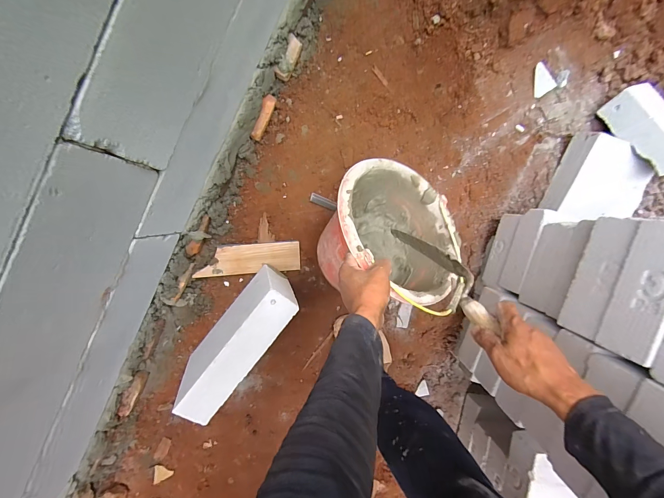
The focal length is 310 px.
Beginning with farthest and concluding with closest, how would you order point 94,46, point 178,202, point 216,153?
point 216,153, point 178,202, point 94,46

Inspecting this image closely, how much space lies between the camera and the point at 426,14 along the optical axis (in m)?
0.684

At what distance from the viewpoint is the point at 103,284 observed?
0.444 meters

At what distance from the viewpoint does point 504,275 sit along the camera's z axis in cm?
76.6

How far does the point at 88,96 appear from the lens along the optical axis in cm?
28.0

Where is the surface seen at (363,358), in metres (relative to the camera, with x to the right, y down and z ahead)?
(0.038, 0.131, 0.370)

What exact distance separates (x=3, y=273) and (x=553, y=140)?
1038 mm

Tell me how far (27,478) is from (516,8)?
1.197 meters

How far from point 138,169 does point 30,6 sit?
220 millimetres

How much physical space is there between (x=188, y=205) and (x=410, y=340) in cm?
67.8

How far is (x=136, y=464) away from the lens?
2.631 feet

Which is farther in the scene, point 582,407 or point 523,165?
point 523,165

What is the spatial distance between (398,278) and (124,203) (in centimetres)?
53.0

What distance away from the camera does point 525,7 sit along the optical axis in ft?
2.031

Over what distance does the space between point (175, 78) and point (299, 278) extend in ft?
1.716

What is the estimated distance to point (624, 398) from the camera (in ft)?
1.410

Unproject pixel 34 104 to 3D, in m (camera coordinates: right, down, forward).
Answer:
(-0.229, -0.112, 0.238)

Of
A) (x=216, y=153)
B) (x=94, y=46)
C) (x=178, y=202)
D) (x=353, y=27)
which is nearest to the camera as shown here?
(x=94, y=46)

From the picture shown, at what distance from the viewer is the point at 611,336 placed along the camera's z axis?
0.462m

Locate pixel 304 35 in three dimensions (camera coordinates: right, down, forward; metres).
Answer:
(-0.065, -0.498, 0.721)

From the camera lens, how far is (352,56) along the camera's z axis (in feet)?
2.492

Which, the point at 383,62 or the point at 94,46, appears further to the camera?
the point at 383,62

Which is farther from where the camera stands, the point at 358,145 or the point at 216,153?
the point at 358,145
